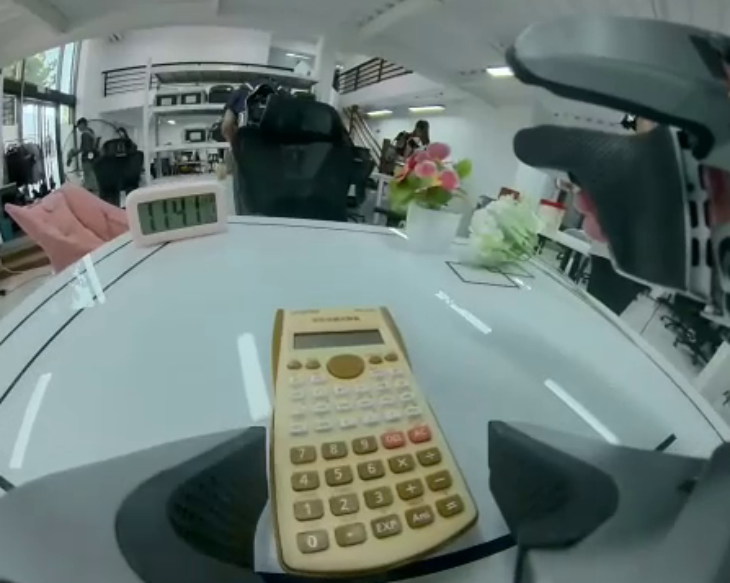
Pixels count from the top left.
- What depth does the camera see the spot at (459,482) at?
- 7.8 cm
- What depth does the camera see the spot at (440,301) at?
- 24.1 cm
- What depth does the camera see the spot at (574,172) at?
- 10.2 cm
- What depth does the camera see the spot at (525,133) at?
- 11.7 cm
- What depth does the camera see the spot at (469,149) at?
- 444.5 cm
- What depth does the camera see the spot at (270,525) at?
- 6.9 cm
